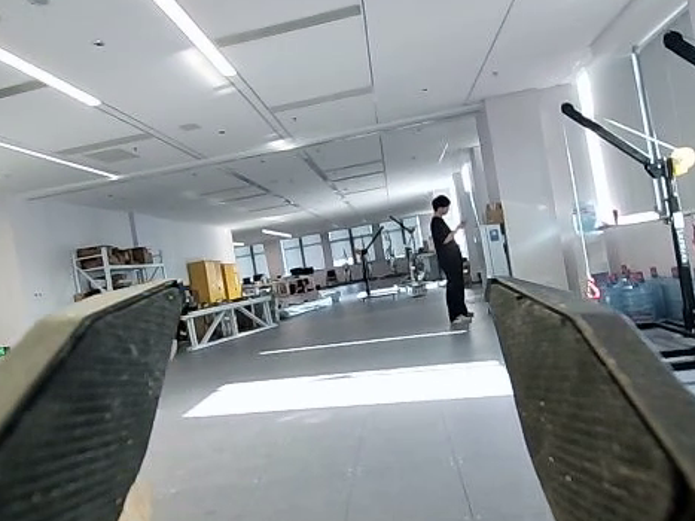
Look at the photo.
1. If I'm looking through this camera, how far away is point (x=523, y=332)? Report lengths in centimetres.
Estimated at 8.4 centimetres.
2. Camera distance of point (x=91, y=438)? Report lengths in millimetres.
Looks like 66 millimetres.
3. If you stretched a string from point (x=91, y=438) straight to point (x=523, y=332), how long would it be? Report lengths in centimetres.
About 7.4 centimetres.
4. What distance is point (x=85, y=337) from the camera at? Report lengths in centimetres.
6.4 centimetres or so.
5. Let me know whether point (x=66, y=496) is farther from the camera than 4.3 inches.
No.
